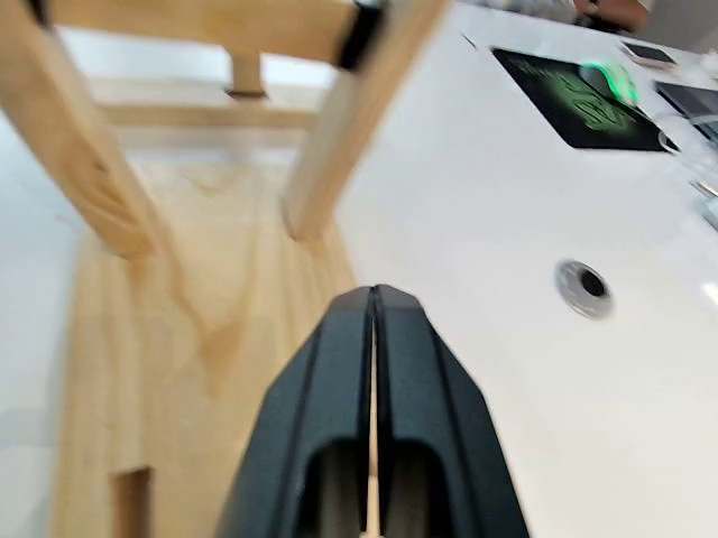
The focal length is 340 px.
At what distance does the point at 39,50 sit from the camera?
95mm

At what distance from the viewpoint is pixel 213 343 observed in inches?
6.53

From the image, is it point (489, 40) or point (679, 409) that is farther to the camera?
point (489, 40)

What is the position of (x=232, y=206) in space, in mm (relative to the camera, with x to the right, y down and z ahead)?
(-84, -49, 214)

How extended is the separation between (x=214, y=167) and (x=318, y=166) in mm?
96

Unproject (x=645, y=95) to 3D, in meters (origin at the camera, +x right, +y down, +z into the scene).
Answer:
(0.535, -0.361, 0.646)

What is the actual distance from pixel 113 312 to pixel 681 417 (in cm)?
37.6

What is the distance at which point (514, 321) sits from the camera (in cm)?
24.9

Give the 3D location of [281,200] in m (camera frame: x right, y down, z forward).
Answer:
(-0.057, -0.056, 0.227)

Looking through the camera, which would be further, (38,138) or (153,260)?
(153,260)

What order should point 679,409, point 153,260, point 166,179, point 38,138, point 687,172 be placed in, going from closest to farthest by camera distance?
point 38,138
point 153,260
point 166,179
point 679,409
point 687,172

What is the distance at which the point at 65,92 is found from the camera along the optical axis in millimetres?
108

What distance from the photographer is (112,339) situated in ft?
0.509

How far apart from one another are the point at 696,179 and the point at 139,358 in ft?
2.374

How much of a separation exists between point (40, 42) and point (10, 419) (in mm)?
143

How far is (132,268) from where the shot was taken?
0.174 m

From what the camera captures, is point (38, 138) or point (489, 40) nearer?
point (38, 138)

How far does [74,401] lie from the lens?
140 mm

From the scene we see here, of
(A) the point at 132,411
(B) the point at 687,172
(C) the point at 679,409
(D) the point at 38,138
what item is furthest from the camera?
(B) the point at 687,172

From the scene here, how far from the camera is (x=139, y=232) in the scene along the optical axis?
0.162 meters

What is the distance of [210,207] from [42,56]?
115 millimetres

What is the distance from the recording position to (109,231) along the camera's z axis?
0.157 m

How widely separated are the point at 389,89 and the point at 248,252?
0.116m
